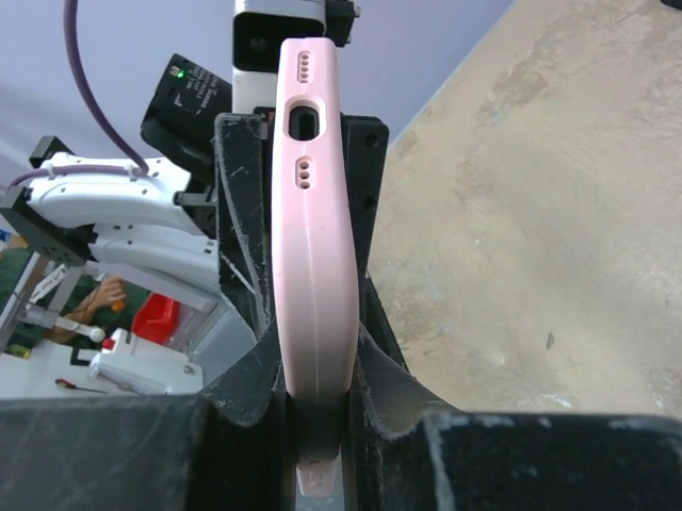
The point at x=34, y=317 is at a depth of 1096 mm.
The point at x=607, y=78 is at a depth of 472 mm.
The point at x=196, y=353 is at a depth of 979 mm.
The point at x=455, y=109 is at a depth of 653 mm.
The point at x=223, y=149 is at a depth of 216 mm.
